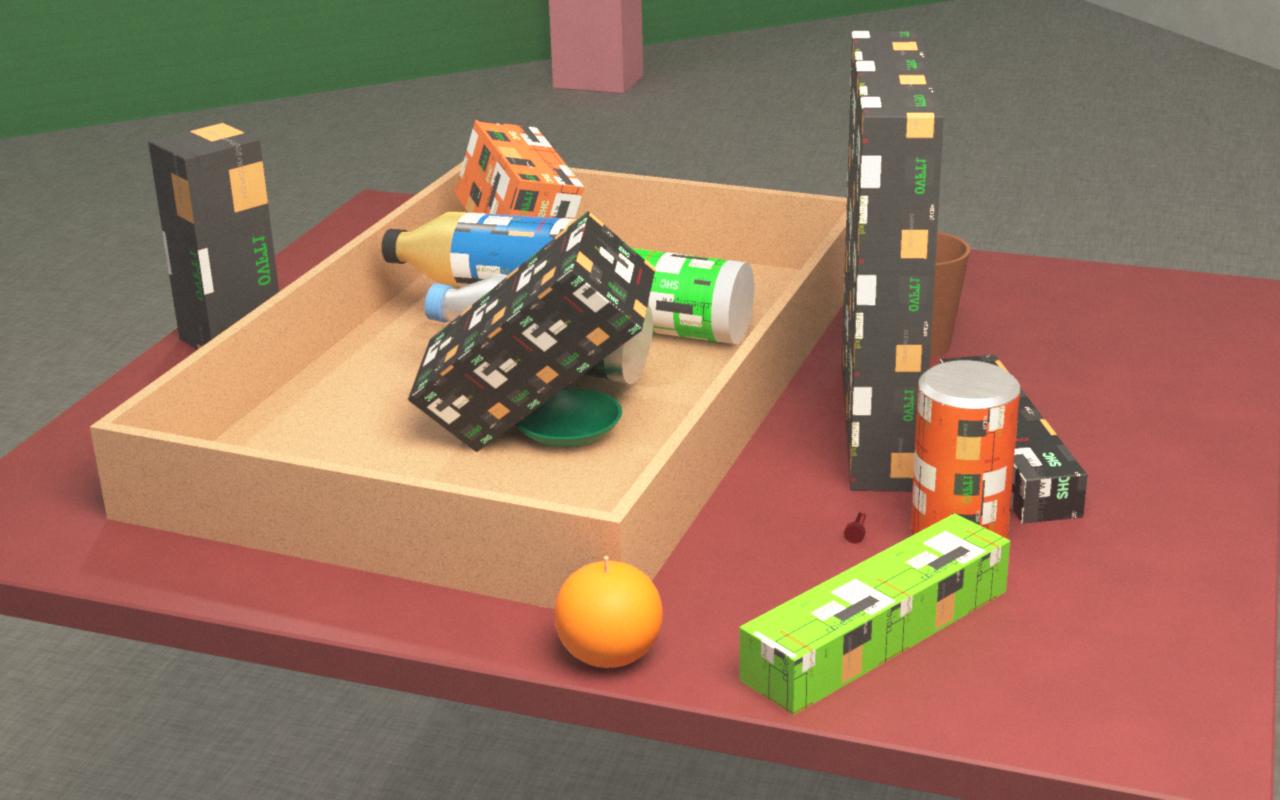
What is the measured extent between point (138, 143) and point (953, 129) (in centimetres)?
196.1

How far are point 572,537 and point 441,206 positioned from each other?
629mm

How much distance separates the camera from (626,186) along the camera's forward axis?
1.659 metres

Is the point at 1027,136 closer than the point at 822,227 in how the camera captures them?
No

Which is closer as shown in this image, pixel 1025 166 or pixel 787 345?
pixel 787 345

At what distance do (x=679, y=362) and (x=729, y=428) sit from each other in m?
0.184

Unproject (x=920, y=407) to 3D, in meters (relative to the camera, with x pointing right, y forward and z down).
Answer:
(0.185, 1.153, 0.005)

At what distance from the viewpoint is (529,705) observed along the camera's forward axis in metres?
1.082

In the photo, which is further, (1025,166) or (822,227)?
(1025,166)

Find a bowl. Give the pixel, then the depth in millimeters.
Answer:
[572, 418], 1364 millimeters

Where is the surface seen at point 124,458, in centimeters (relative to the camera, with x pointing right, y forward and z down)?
(-36.1, 122.4, 4.1)

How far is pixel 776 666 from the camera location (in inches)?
40.55

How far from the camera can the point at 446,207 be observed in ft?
5.469

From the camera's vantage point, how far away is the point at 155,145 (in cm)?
143.9

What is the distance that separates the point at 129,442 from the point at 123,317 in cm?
217.9

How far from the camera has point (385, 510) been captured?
1156 millimetres

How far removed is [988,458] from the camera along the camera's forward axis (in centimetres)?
114.2

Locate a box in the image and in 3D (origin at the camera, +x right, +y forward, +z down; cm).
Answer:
[871,612], at (14.0, 105.6, 12.8)

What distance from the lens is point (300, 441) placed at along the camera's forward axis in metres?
1.349
